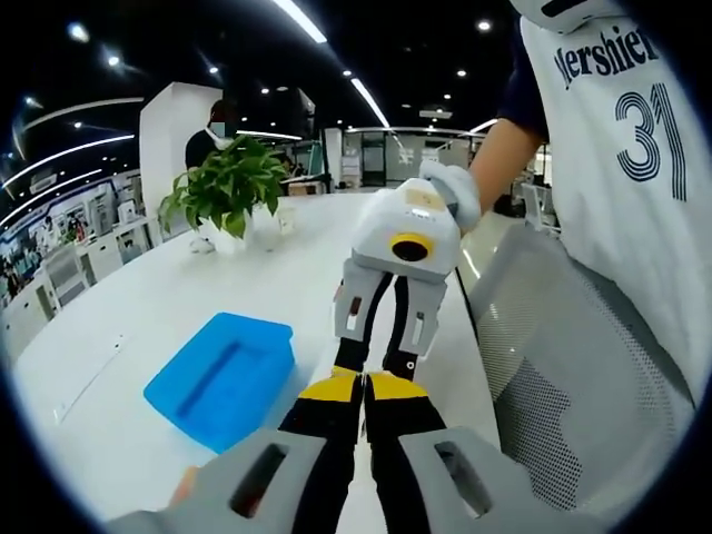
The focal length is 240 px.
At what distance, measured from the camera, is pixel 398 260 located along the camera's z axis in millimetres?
163

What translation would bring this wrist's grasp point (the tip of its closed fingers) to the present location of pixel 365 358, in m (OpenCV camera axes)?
(0.002, 0.009, 0.051)

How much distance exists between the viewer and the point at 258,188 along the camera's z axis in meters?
0.55

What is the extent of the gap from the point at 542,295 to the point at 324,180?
1.81m

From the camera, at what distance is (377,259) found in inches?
6.65

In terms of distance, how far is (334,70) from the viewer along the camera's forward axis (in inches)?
109.20

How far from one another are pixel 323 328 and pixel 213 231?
1.721 ft

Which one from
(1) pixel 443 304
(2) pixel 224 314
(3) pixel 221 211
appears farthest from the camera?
(3) pixel 221 211

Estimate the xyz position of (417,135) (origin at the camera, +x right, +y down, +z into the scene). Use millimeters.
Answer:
(1458, -3273, 4969)

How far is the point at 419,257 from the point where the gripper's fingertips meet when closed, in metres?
0.09

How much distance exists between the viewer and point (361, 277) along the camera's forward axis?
0.19 meters

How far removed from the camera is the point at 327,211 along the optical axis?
1120 millimetres

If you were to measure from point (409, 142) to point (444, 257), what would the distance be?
5923 millimetres

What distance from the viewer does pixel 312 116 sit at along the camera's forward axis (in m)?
1.65

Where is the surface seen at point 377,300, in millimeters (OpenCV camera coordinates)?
(16, 27, 190)

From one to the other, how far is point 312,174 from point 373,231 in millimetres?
1789

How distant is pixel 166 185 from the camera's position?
2090 millimetres

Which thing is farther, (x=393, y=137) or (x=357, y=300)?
(x=393, y=137)

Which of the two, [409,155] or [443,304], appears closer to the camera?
[443,304]

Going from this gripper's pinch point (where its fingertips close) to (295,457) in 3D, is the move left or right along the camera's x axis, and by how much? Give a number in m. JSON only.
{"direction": "left", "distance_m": 0.020}

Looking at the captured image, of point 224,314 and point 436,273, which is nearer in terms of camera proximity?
point 436,273

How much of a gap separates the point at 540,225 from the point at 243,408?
226.2 cm

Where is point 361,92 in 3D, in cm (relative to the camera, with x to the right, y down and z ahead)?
(5.0, -341.4, 363.1)

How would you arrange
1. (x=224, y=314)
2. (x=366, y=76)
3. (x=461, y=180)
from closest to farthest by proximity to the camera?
(x=461, y=180), (x=224, y=314), (x=366, y=76)

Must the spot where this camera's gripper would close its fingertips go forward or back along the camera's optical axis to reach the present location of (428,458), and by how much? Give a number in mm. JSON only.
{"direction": "back", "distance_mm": 72}

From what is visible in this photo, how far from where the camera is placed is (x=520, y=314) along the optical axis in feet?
0.86

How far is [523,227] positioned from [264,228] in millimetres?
889
